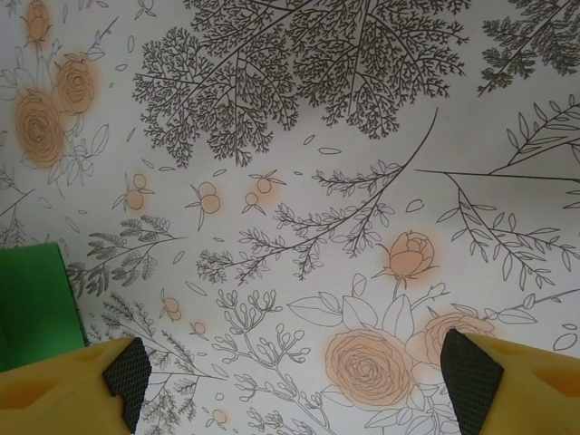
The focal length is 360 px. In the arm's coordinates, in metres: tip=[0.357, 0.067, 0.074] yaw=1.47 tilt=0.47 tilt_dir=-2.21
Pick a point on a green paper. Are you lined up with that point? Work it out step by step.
Green paper: at (41, 328)
Spot straight below the gripper: (354, 274)
Error right in the picture ≈ -0.191 m
Error up in the picture ≈ -0.056 m
Picture right, in the arm's axes = (cos(yaw), sin(yaw)) = (cos(1.47), sin(1.47)) = (0.101, 0.995)
Picture up, in the arm's axes = (-sin(yaw), cos(yaw)) = (-0.995, 0.101)
Move = error right × picture right + error up × picture up = -0.191 × (0.101, 0.995) + (-0.056) × (-0.995, 0.101) = (0.036, -0.196) m
Target = tip + move = (0.357, 0.067) + (0.036, -0.196) = (0.393, -0.129) m
Length of the move = √(0.036² + (-0.196)²) = 0.199 m
Lined up (within 0.02 m)? 0.199 ≥ 0.02, so no
